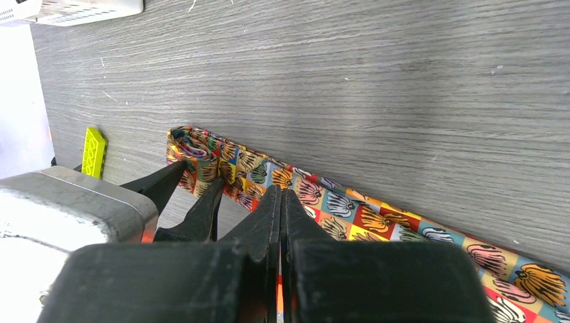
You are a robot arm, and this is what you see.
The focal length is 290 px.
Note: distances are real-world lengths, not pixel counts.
The direct distance between the spot at (277, 195) and the spot at (521, 178) works out to 11.2cm.
The direct distance between the spot at (209, 146) and the spot at (310, 219) works out to 16.7cm.
The direct distance between the spot at (288, 202) and the spot at (3, 224) works out to 8.6cm.
